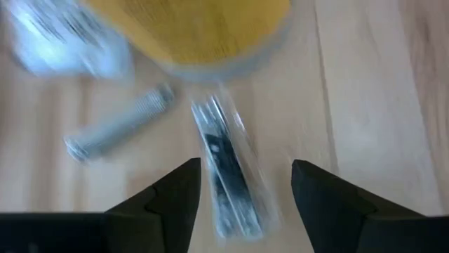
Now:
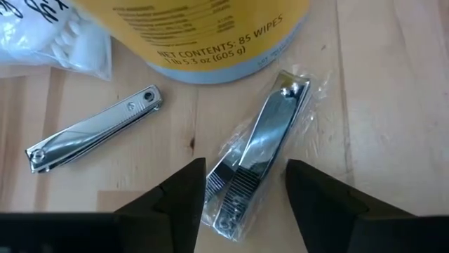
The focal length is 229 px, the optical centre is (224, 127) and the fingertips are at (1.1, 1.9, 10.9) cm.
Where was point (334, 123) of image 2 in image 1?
[317, 114]
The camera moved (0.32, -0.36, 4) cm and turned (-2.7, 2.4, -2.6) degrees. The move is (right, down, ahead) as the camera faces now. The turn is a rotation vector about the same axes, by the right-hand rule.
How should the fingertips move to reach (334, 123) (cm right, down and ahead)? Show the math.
Same point in image 1: (317, 114)
Lens distortion: small
With the camera's turn undone = (317, 114) rotated by (2.7, -2.4, 2.6) degrees = (307, 107)
Shift in x = 307 − 334 = -27 px
Pixels from centre = 307 − 224 = 83 px
Depth = (focal length × move right − pixels from centre × move ahead) ÷ shift = (229 × 0.32 − 83 × 4) ÷ (-27) = (73.28 − 332) ÷ (-27) = -258.72 ÷ (-27) = 9.6 cm
Right of the camera = (x − centre x) × depth ÷ focal length = (334 − 224) × 9.6 ÷ 229 = 4.6 cm
Down from the camera = (y − centre y) × depth ÷ focal length = (123 − 127) × 9.6 ÷ 229 = -0.2 cm
From the fingertips = (right, down, depth) − fingertips = (4.6, -0.2, 9.6) − (1.1, 1.9, 10.9) = (3.5, -2.1, -1.3) cm
Between the fingers? no
